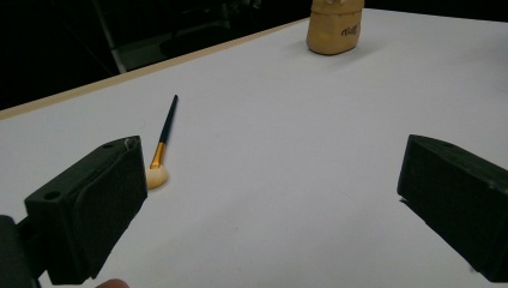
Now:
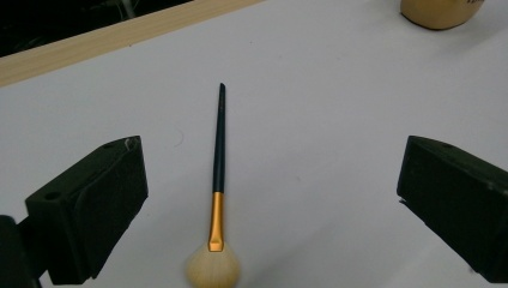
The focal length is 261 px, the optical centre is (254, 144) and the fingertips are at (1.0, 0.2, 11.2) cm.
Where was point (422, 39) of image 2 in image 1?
[322, 61]
